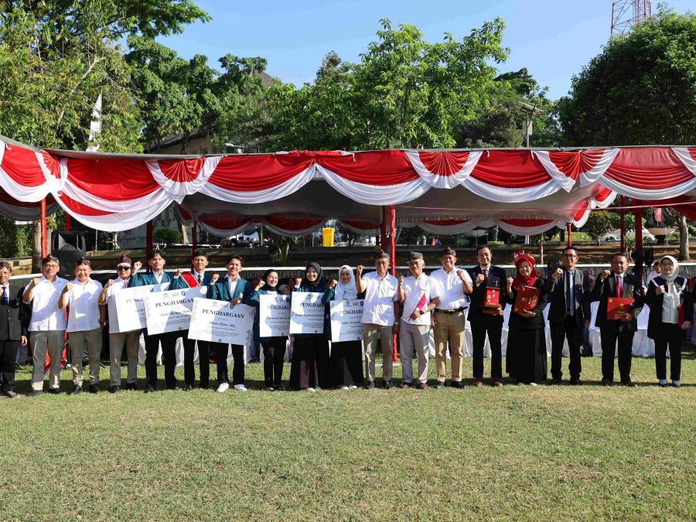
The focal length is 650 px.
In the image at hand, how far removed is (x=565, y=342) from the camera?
9253 mm

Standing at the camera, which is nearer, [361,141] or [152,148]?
[361,141]

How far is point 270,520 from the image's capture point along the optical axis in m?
3.59

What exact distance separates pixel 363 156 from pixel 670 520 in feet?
21.6

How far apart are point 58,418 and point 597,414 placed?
4.78 m

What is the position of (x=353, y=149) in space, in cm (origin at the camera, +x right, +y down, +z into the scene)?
(18, -335, 1942)

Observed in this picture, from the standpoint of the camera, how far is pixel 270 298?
7060 mm

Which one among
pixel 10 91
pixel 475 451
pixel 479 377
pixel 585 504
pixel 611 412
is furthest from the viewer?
pixel 10 91

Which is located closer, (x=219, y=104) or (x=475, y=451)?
(x=475, y=451)

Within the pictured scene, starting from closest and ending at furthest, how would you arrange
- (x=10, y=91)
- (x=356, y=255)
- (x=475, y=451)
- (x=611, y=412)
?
(x=475, y=451)
(x=611, y=412)
(x=10, y=91)
(x=356, y=255)

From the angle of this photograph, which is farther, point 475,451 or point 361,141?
point 361,141

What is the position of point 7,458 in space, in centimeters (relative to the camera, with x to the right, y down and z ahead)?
(-244, 142, 466)

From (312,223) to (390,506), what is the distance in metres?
11.1

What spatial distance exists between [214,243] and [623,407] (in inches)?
1180

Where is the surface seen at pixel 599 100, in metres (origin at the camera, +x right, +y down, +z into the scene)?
(7.70, -4.92, 19.67)

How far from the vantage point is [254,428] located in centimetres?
540

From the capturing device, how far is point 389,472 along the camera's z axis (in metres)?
4.28

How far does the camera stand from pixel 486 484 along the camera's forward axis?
4.05 meters

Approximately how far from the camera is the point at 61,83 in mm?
14397

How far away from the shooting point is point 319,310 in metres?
7.06

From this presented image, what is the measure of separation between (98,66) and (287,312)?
39.9 ft

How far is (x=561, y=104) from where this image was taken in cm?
2096

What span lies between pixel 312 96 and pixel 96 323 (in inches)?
580
